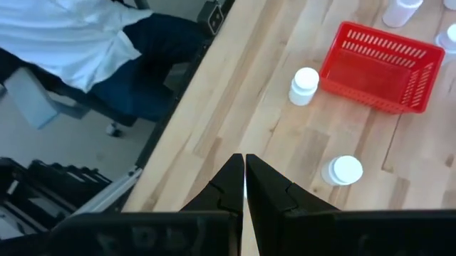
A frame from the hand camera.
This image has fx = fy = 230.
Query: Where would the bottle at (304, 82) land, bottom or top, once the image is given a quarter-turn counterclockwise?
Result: Top
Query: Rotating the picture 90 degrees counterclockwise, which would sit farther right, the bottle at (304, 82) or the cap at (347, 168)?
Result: The cap
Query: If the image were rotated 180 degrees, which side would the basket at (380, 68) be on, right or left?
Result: Left
